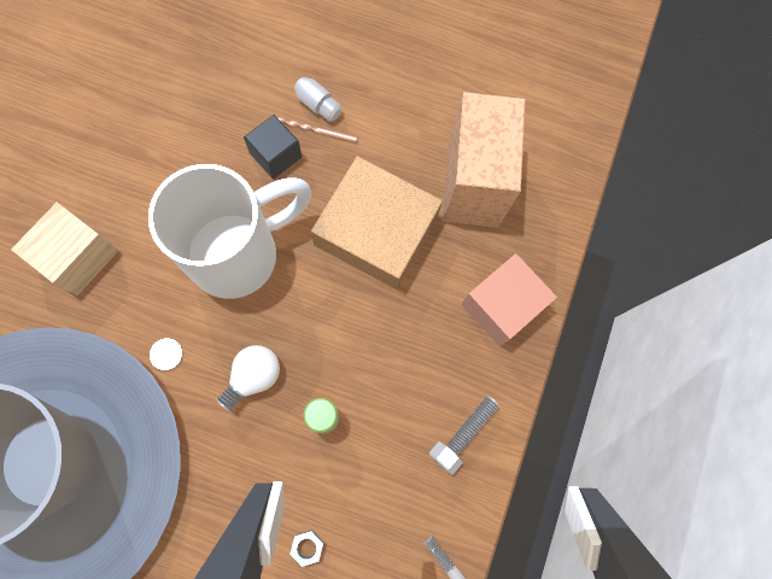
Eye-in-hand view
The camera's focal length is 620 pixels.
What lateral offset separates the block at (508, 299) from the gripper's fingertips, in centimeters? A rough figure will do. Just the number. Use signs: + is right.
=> 7
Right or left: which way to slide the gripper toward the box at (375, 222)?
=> left
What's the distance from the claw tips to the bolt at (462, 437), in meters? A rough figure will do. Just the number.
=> 0.28
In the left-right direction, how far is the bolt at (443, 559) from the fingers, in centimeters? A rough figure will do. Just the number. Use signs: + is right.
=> 3
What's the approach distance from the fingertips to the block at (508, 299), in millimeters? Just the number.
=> 273
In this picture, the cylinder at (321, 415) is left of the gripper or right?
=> left
